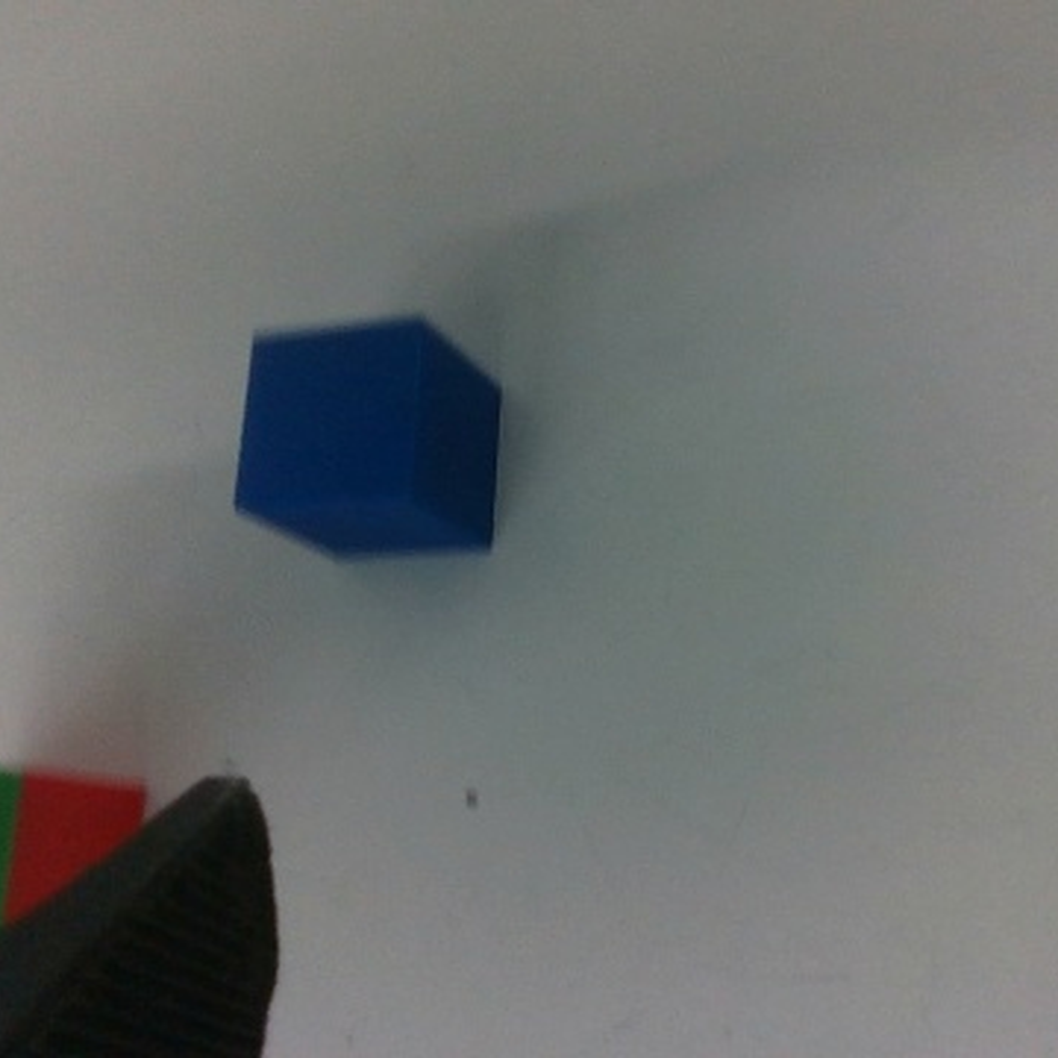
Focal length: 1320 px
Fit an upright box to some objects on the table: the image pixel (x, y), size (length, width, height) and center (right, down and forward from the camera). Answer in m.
- blue cube: [360, 439]; [0.053, 0.052, 0.052]; [-0.039, -0.019, 0.363] m

